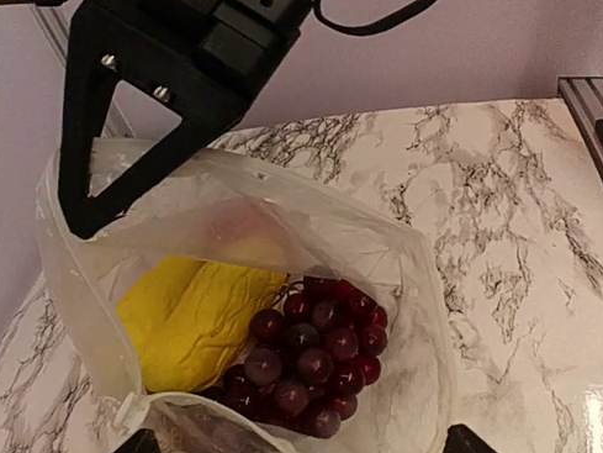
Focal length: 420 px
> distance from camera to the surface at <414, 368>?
28.0 centimetres
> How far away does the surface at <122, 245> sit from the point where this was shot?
15.4 centimetres
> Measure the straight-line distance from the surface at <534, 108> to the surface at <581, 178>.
13.8 centimetres
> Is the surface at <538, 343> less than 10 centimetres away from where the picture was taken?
no
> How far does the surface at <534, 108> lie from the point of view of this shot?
44.6 centimetres
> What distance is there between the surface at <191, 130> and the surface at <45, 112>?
60.2 centimetres
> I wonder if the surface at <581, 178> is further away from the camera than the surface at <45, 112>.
no
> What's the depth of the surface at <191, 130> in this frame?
12.4 centimetres
